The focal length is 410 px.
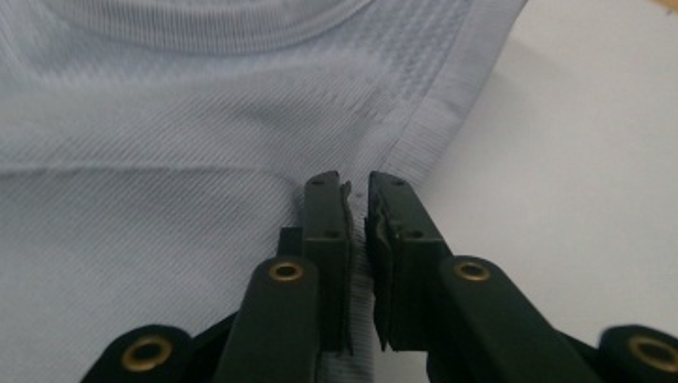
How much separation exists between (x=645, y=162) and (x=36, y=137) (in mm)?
203

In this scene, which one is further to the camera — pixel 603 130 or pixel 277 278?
pixel 603 130

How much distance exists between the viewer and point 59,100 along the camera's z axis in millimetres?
117

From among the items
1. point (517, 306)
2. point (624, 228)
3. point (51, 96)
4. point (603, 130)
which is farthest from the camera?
point (603, 130)

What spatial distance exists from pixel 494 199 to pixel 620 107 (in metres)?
0.08

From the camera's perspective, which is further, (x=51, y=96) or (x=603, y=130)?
(x=603, y=130)

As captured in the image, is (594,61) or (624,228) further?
(594,61)

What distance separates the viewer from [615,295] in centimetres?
13.0

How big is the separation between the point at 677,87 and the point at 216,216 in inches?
7.99

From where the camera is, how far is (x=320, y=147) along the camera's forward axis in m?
0.13

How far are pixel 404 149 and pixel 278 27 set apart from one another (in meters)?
0.07

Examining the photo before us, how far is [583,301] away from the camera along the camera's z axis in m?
0.13

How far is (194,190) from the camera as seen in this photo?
0.374 ft

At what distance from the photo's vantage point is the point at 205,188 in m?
0.12

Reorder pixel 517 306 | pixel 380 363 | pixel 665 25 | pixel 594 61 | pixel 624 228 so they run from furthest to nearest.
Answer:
pixel 665 25 → pixel 594 61 → pixel 624 228 → pixel 380 363 → pixel 517 306

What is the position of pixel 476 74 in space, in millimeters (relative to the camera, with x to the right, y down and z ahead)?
(44, -38, 134)

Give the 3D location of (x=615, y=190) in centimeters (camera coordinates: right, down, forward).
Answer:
(9.8, 0.0, 15.0)

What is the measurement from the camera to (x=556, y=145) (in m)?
0.16

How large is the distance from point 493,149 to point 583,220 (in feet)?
0.12

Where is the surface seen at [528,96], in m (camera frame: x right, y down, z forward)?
(0.076, -0.038, 0.166)

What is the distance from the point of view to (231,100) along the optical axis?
132mm

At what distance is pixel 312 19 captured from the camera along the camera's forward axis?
5.89 inches

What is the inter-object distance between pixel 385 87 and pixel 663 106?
0.13 meters
